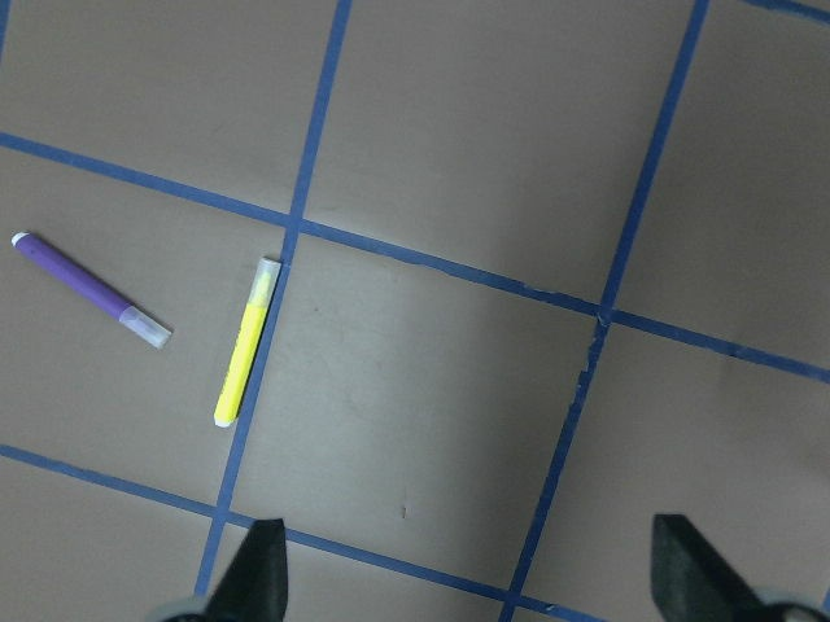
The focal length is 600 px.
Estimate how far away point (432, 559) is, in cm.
48.0
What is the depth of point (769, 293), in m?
0.443
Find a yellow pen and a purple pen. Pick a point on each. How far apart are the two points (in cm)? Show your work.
Yellow pen: at (266, 275), depth ≈ 44.5 cm
Purple pen: at (27, 242), depth ≈ 44.4 cm
Offset across the image ≈ 17.8 cm
Depth offset = 44.5 − 44.4 = 0.1 cm
Distance = √(offset across the image² + depth offset²) = √(17.8² + 0.1²) = 17.8 cm
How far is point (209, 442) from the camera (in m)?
0.472
